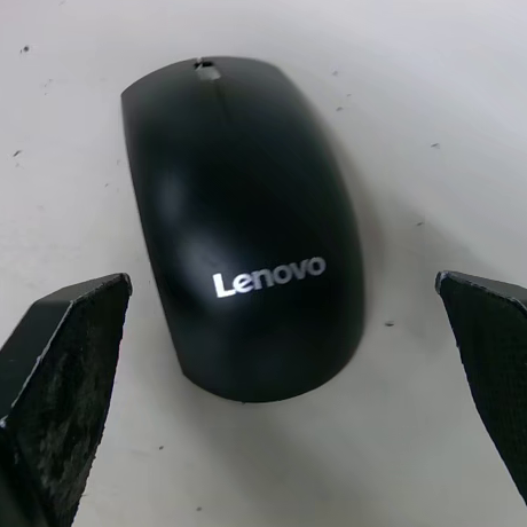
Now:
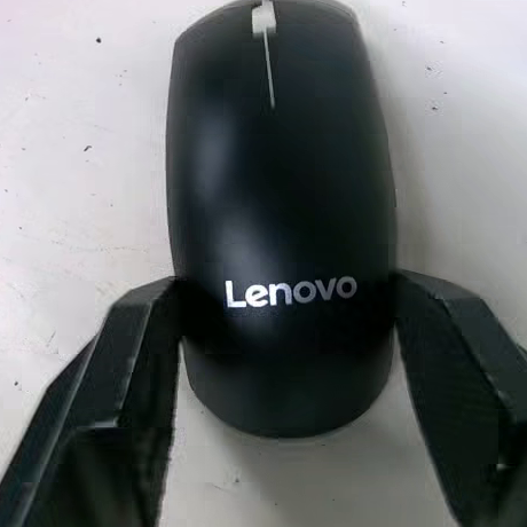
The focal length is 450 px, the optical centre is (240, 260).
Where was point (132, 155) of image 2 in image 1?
[61, 160]
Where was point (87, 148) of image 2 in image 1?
[17, 153]
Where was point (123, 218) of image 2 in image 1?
[54, 218]
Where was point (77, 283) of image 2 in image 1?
[12, 280]
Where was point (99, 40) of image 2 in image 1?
[26, 49]
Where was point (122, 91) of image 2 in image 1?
[49, 100]
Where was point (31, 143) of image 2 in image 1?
out of view
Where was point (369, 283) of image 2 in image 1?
moved
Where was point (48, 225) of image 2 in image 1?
out of view
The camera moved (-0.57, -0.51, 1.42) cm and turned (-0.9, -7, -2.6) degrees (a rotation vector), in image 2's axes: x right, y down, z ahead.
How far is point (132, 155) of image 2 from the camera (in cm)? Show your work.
In image 1: (61, 160)
Lens distortion: small
Without the rotation = (61, 160) rotated by (0.9, 7, 2.6) degrees = (126, 150)
Shift in x = 126 - 132 = -6 px, too small to triangulate
Depth by eye: about 13.1 cm
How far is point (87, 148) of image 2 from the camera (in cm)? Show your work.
In image 1: (17, 153)
Lens distortion: small
Without the rotation = (17, 153) rotated by (0.9, 7, 2.6) degrees = (86, 143)
Shift in y = 143 - 148 = -5 px, too small to triangulate
Depth by eye: about 13.3 cm
